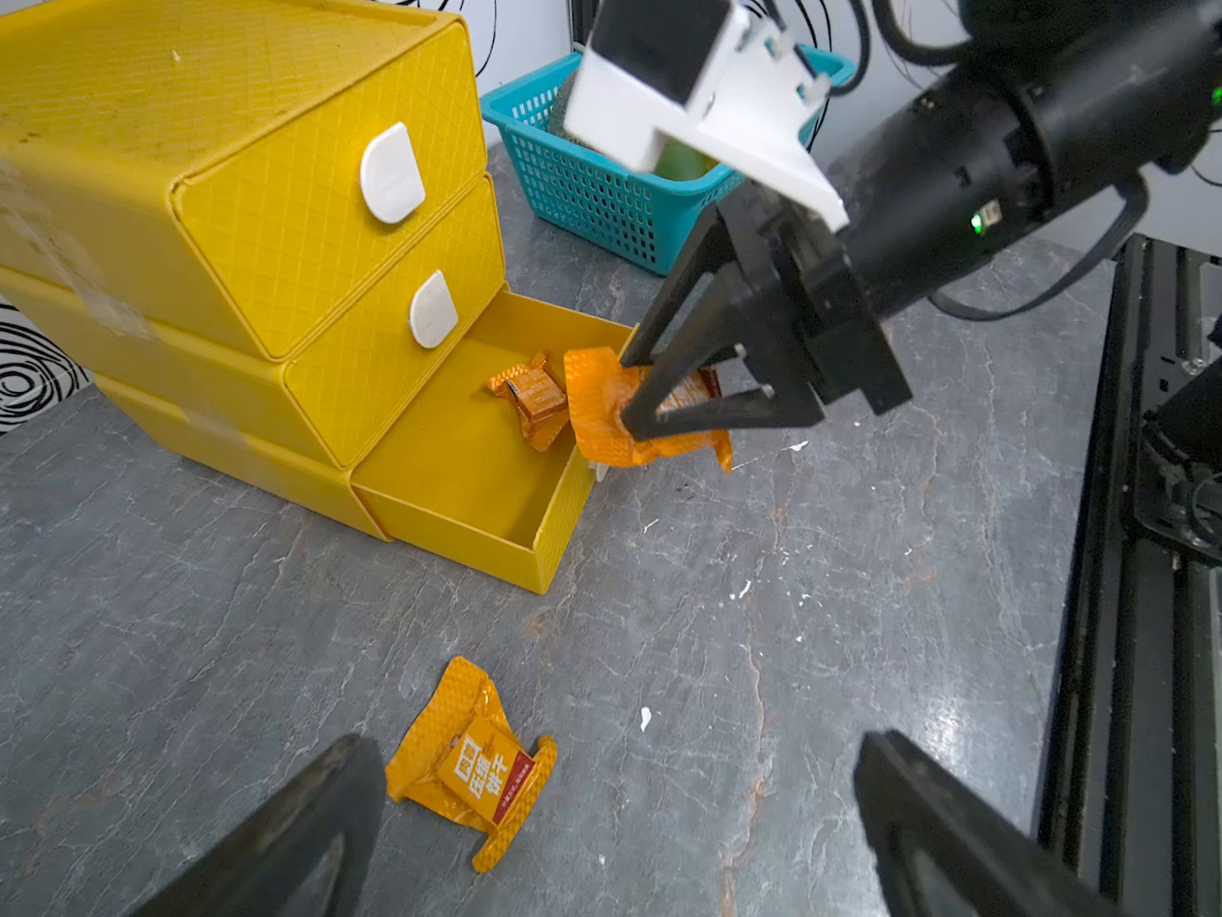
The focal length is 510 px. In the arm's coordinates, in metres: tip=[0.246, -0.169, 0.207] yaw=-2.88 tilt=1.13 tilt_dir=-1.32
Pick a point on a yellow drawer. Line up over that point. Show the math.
Yellow drawer: at (130, 147)
Going straight down, the gripper lands at: (612, 839)
Error right in the image ≈ -0.176 m
Error up in the image ≈ 0.180 m
Image right, in the arm's axes = (cos(yaw), sin(yaw)) = (cos(-2.88), sin(-2.88)) = (-0.966, -0.259)
Image up, in the arm's axes = (-sin(yaw), cos(yaw)) = (0.259, -0.966)
Move = error right * image right + error up * image up = -0.176 * (-0.966, -0.259) + 0.180 * (0.259, -0.966) = (0.217, -0.128) m
New position = tip + move = (0.246, -0.169) + (0.217, -0.128) = (0.463, -0.297) m
Distance to move = sqrt(0.217^2 + (-0.128)^2) = 0.252 m
Lined up before moving (within 0.02 m)? 0.252 >= 0.02, so no
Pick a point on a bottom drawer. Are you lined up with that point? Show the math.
Bottom drawer: at (466, 494)
Going straight down, the gripper lands at: (612, 839)
Error right in the image ≈ -0.104 m
Error up in the image ≈ 0.189 m
Image right, in the arm's axes = (cos(yaw), sin(yaw)) = (cos(-2.88), sin(-2.88)) = (-0.966, -0.259)
Image up, in the arm's axes = (-sin(yaw), cos(yaw)) = (0.259, -0.966)
Move = error right * image right + error up * image up = -0.104 * (-0.966, -0.259) + 0.189 * (0.259, -0.966) = (0.149, -0.156) m
New position = tip + move = (0.246, -0.169) + (0.149, -0.156) = (0.395, -0.325) m
Distance to move = sqrt(0.149^2 + (-0.156)^2) = 0.216 m
Lined up (within 0.02 m)? 0.216 >= 0.02, so no
